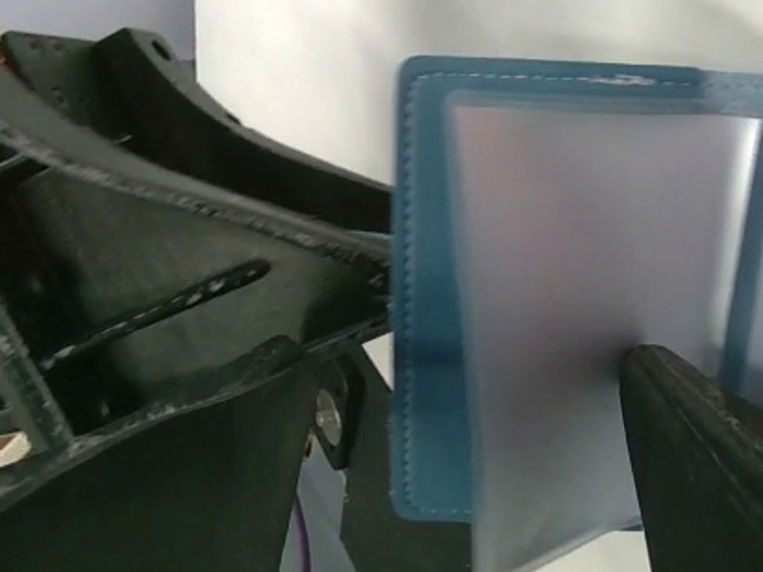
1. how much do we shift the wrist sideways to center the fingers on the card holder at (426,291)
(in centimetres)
left: 0.7
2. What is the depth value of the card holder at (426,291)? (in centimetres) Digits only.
13.9
